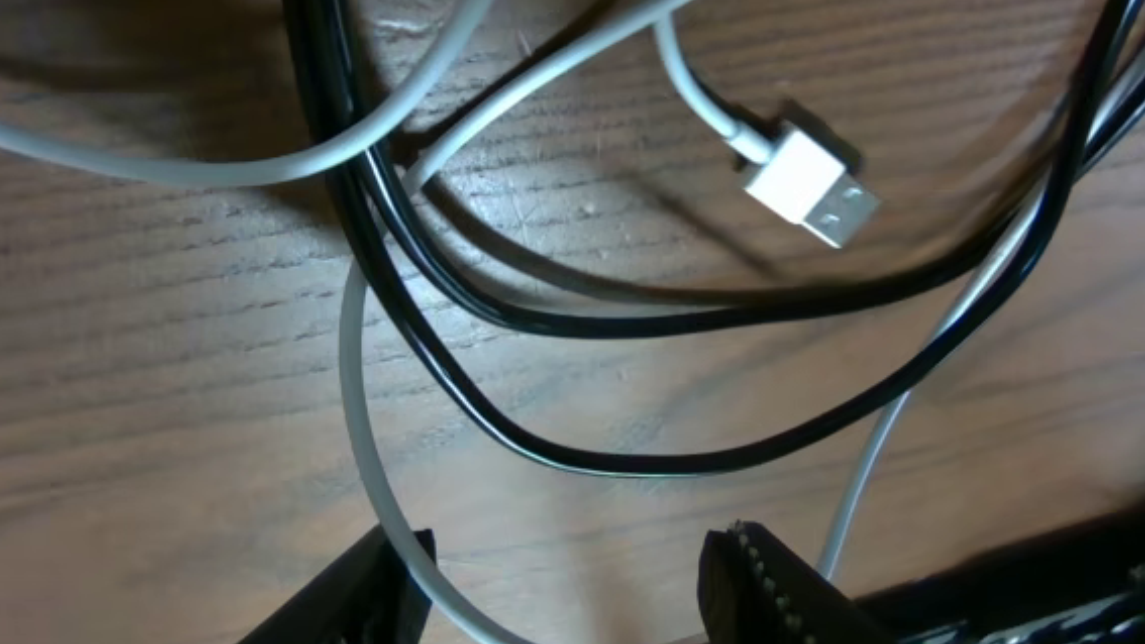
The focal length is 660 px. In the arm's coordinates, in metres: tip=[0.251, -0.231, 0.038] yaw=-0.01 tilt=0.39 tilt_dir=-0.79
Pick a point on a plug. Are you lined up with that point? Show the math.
Plug: pixel (802, 184)
Going straight down, the gripper lands at: (498, 336)
Offset right in the image ≈ 0.057 m
Offset up in the image ≈ 0.030 m
Image right, in the arm's axes = (cos(yaw), sin(yaw)) = (cos(-0.01), sin(-0.01)) = (1.000, -0.010)
Image up, in the arm's axes = (-sin(yaw), cos(yaw)) = (0.010, 1.000)
Move = offset right · image right + offset up · image up = 0.057 · (1.000, -0.010) + 0.030 · (0.010, 1.000) = (0.057, 0.029) m
New position = tip + move = (0.251, -0.231) + (0.057, 0.029) = (0.308, -0.202) m
Distance to move = √(0.057² + 0.029²) = 0.064 m
Lined up (within 0.02 m)? 0.064 ≥ 0.02, so no
